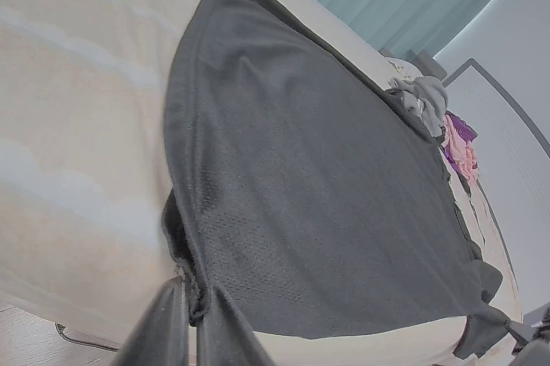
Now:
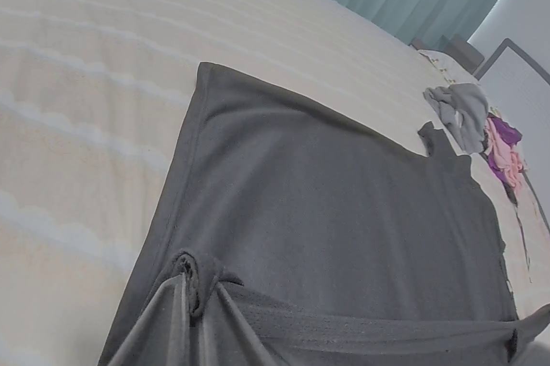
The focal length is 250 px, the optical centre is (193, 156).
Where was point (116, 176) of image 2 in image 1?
[131, 22]
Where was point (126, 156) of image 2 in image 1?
[141, 13]
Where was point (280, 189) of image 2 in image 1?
[279, 72]
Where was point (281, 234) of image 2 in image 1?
[285, 99]
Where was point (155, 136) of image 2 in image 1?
[168, 10]
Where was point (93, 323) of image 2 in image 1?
[97, 124]
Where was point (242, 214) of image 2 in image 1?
[250, 72]
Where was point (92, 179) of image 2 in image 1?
[108, 19]
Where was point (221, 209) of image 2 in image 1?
[233, 62]
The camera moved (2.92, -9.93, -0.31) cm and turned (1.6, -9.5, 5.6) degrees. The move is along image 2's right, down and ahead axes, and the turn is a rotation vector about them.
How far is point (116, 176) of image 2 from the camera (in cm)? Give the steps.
In image 1: (131, 22)
Lens distortion: too large to triangulate
Depth by eye ≈ 17.0 cm
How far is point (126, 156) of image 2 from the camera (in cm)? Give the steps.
In image 1: (141, 13)
Lens distortion: too large to triangulate
Depth by eye ≈ 18.0 cm
